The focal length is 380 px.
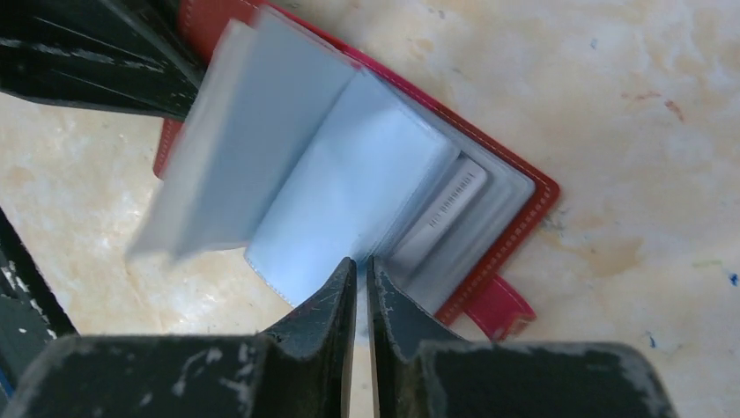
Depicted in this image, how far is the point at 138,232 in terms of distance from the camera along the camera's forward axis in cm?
20.0

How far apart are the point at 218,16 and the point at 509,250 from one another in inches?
5.61

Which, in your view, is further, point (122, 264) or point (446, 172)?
point (122, 264)

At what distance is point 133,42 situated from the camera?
12.9cm

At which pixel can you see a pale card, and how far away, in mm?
[447,214], 141 mm

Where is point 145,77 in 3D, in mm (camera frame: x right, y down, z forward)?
(-83, -49, 140)

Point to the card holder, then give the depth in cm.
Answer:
[518,218], 14.3 cm

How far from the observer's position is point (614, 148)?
13.5cm

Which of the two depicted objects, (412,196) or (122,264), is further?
(122,264)

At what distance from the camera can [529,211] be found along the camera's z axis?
0.14 metres

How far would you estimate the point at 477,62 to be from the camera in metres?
0.14

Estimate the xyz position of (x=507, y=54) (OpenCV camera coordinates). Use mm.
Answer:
(51, -58, 141)

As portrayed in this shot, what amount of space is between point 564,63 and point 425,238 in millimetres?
81

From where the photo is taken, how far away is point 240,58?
11.6cm

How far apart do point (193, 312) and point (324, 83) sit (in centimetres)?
14.5

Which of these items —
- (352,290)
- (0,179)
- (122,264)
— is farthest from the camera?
(0,179)

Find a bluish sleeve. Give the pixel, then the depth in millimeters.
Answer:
[351, 183], 145 millimeters

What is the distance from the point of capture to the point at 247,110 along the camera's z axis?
0.13 metres

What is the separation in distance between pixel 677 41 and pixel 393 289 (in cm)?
12.5

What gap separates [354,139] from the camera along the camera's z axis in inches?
5.69
